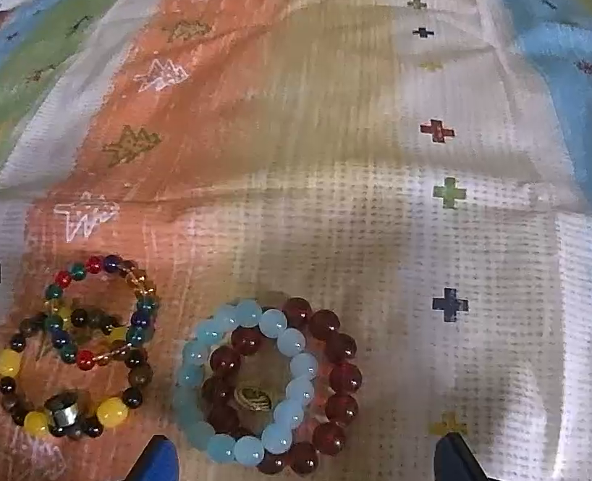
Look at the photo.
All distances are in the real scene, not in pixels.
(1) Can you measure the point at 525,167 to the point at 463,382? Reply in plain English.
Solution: Between the point at 525,167 and the point at 463,382, the distance is 13.0 centimeters.
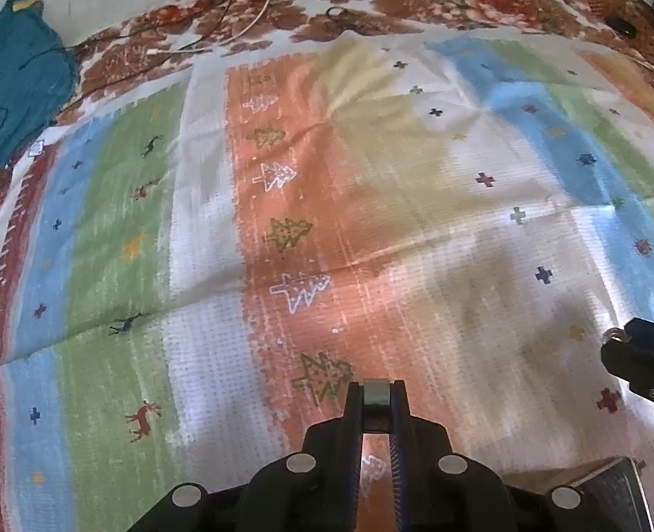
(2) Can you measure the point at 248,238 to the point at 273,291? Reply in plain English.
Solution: Between the point at 248,238 and the point at 273,291, the distance is 6.9 centimeters.
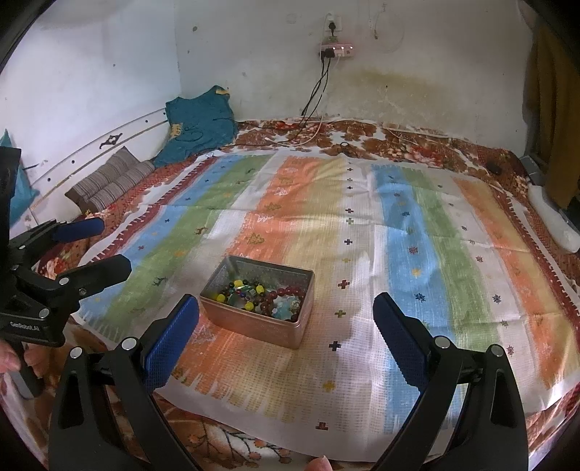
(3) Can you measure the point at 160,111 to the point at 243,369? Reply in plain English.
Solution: Between the point at 160,111 and the point at 243,369, the distance is 136.7 centimeters.
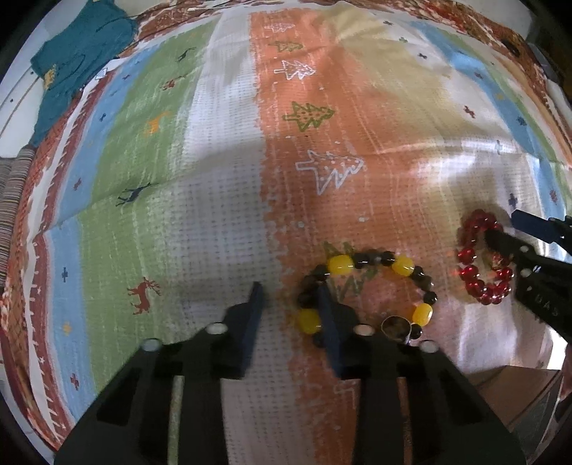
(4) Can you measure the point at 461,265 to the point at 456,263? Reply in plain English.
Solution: Between the point at 461,265 and the point at 456,263, the distance is 0.5 centimeters.
